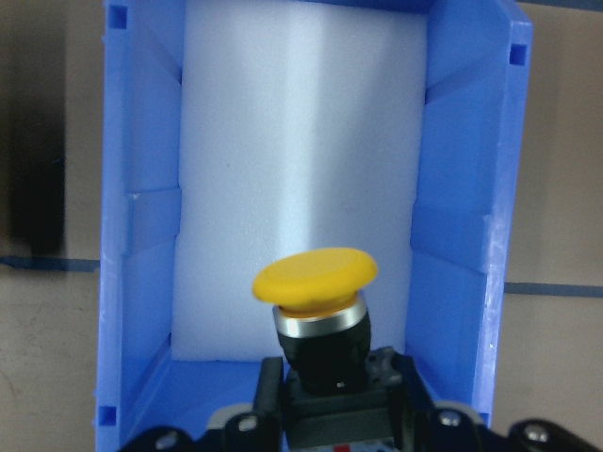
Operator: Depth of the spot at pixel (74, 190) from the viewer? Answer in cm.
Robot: 34
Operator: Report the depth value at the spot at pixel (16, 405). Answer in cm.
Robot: 35
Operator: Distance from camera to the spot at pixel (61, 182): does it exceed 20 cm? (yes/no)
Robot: Yes.
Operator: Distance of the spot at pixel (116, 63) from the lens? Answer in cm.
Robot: 20
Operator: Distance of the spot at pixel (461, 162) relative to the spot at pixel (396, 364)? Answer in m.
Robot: 0.16
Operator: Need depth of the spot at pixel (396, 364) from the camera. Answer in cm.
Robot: 14
